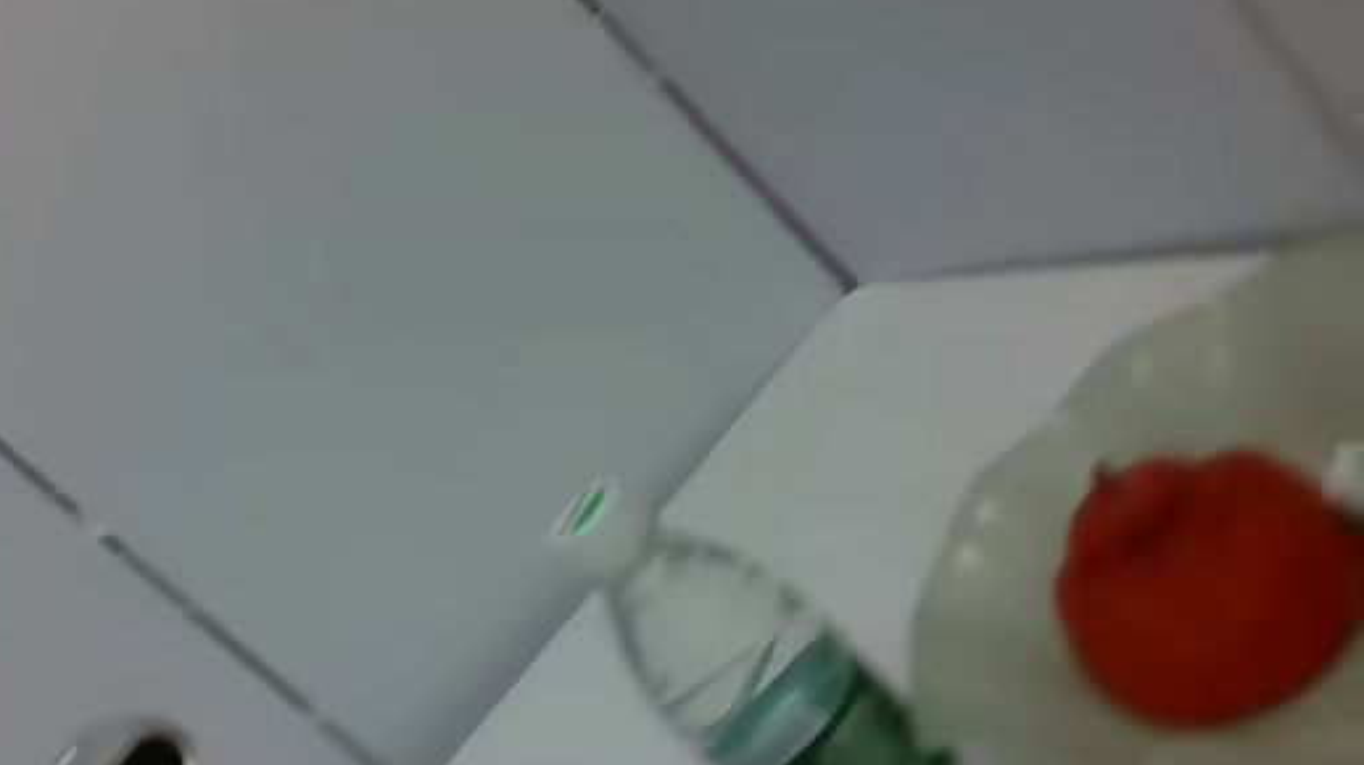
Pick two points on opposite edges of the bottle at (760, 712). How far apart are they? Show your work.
True span ≈ 5.5 cm
Edge pixels: (715, 761), (834, 634)
Apparent span = √((834 − 715)² + (761 − 634)²) = 174 px
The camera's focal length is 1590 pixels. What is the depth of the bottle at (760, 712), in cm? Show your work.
Depth = focal length × true span ÷ apparent span = 1590 × 5.5 ÷ 174 = 50.3 cm
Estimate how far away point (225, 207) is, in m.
0.88
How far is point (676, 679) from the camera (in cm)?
49.7
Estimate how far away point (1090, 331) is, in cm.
72.4
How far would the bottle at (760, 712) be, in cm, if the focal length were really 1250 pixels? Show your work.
Depth = focal length × true span ÷ apparent span = 1250 × 5.5 ÷ 174 = 39.5 cm
